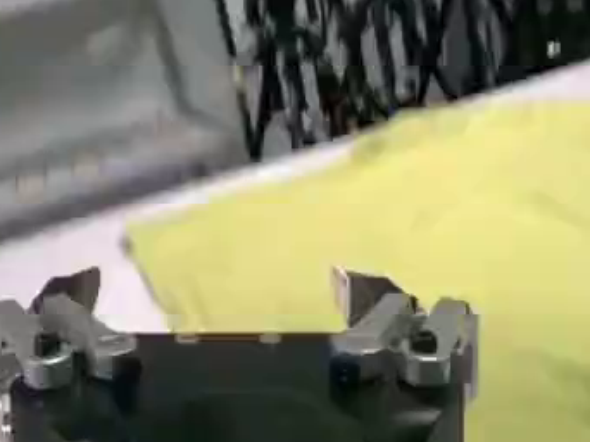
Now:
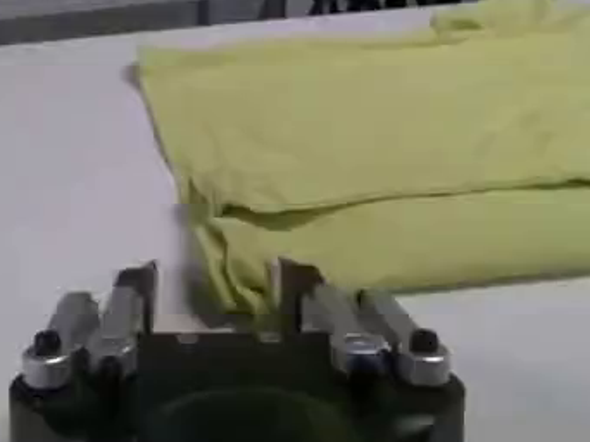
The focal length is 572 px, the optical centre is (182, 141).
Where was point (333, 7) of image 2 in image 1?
[309, 142]
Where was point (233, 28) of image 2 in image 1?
[200, 187]
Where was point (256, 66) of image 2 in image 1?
[215, 216]
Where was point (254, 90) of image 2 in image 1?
[212, 236]
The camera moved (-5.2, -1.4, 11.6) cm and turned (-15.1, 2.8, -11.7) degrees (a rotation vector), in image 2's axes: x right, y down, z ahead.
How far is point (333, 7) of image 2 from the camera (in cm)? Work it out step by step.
In image 1: (309, 142)
Lens distortion: small
With the camera's turn undone = (309, 142) rotated by (15.1, -2.8, 11.7) degrees = (296, 13)
Parallax in x = 296 - 333 = -37 px
Pixels from centre = 296 - 182 = 114 px
Depth = (focal length * move right - pixels from centre * move ahead) / parallax = (572 * (-5.2) - 114 * 11.6) / (-37) = (-2974.4 - 1322.4) / (-37) = -4296.8 / (-37) = 116.1 cm
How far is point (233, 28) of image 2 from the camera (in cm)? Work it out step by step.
In image 1: (200, 187)
Lens distortion: small
With the camera's turn undone = (200, 187) rotated by (15.1, -2.8, 11.7) degrees = (178, 36)
Parallax in x = 178 - 233 = -55 px
Pixels from centre = 178 - 182 = -4 px
Depth = (focal length * move right - pixels from centre * move ahead) / parallax = (572 * (-5.2) - (-4) * 11.6) / (-55) = (-2974.4 - (-46.4)) / (-55) = -2928 / (-55) = 53.2 cm
